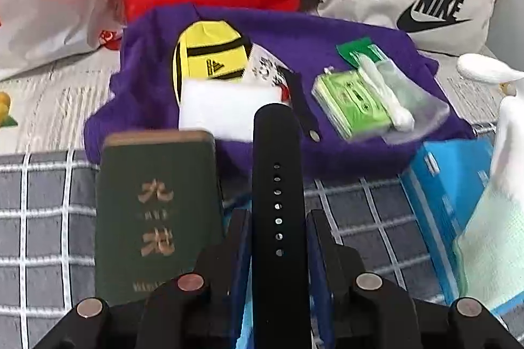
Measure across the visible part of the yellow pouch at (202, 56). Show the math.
Physical size ≈ 8.3 cm
Opposite edges: (172, 67), (248, 41)
Apparent size = √((248 - 172)² + (67 - 41)²) = 80 px
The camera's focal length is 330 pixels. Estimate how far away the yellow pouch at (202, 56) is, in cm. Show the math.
Distance from the camera = focal length · physical size / apparent size = 330 · 8.3 / 80 = 34.2 cm
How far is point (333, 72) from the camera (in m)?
0.379
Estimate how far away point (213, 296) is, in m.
0.077
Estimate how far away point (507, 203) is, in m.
0.140
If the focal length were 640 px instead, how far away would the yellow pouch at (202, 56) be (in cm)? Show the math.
Distance from the camera = focal length · physical size / apparent size = 640 · 8.3 / 80 = 66.4 cm
